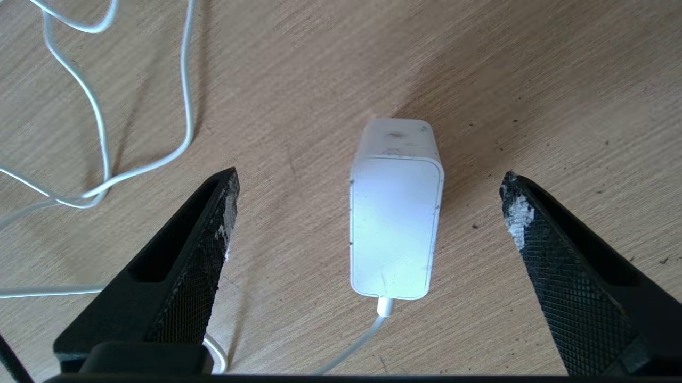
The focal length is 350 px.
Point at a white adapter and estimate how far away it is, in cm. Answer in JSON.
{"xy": [396, 172], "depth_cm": 10.7}
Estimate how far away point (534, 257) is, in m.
0.10
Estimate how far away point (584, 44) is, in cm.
13.9
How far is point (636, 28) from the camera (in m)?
0.14
